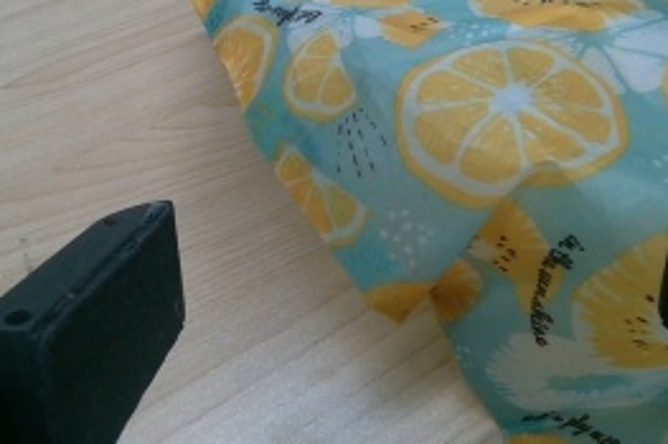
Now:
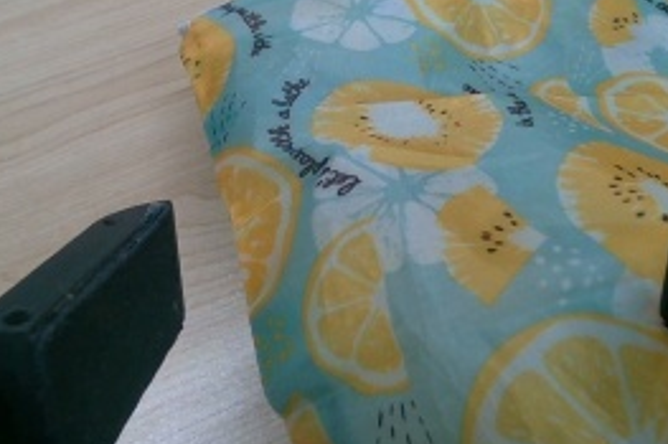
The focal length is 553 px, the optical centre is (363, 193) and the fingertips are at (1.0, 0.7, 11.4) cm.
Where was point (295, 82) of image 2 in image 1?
out of view
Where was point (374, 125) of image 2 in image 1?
out of view
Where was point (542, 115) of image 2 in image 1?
out of view
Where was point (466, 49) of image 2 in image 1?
out of view
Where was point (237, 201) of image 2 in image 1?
[231, 57]
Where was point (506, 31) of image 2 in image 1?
out of view
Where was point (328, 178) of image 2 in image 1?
[298, 15]
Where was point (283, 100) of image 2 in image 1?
out of view
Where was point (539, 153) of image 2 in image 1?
out of view
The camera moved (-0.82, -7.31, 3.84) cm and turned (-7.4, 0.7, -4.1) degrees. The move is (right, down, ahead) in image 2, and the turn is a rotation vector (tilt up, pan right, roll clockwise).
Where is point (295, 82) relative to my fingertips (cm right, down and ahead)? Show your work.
Match in image 1: out of view, so can't triangulate
Depth ≈ 14.3 cm
Right of the camera = (x - centre x) * depth / focal length = (295 - 363) * 14.3 / 553 = -1.8 cm
Down from the camera = (y - centre y) * depth / focal length = (82 - 193) * 14.3 / 553 = -2.9 cm
Offset = (right, down, depth) - fingertips = (-1.8, -2.9, 14.3) - (1.0, 0.7, 11.4) = (-2.8, -3.6, 2.9) cm
Is that point where the fingertips would close? no
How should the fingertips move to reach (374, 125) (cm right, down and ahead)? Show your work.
Match in image 1: out of view, so can't triangulate
Depth ≈ 13.1 cm
Right of the camera = (x - centre x) * depth / focal length = (374 - 363) * 13.1 / 553 = 0.3 cm
Down from the camera = (y - centre y) * depth / focal length = (125 - 193) * 13.1 / 553 = -1.6 cm
Offset = (right, down, depth) - fingertips = (0.3, -1.6, 13.1) - (1.0, 0.7, 11.4) = (-0.7, -2.3, 1.7) cm
Is that point where the fingertips would close? no
